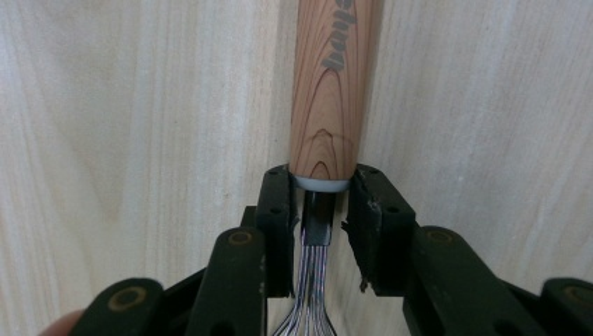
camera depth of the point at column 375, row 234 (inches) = 2.9
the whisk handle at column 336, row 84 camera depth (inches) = 3.1
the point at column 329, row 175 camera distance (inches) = 3.3
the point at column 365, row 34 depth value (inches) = 3.0
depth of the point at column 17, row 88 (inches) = 4.4
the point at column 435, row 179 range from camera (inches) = 4.4
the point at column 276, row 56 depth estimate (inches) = 4.1
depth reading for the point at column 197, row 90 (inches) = 4.2
